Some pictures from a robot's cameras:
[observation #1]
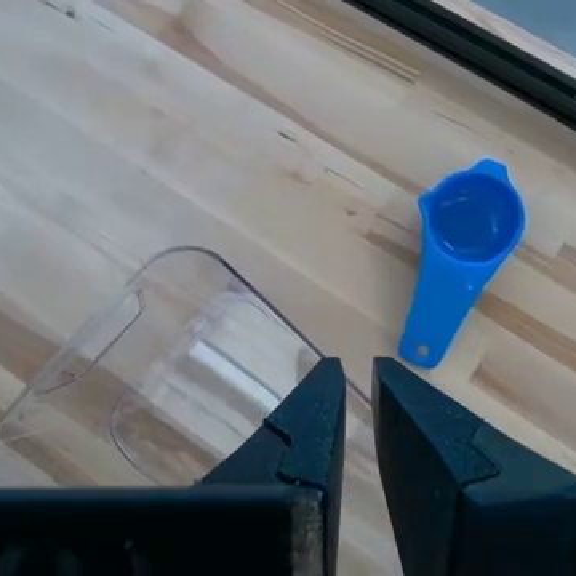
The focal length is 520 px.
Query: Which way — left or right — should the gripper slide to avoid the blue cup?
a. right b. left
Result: b.
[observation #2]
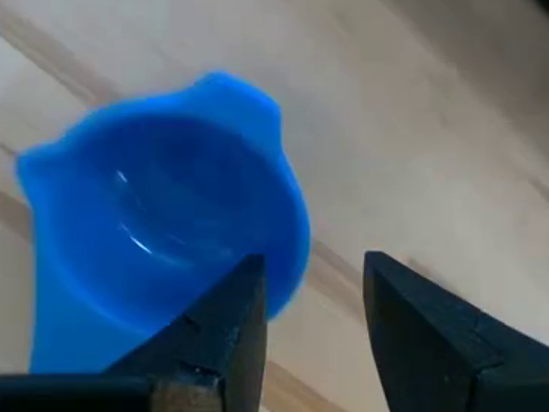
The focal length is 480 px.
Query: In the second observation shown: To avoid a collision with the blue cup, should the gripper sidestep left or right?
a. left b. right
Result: b.
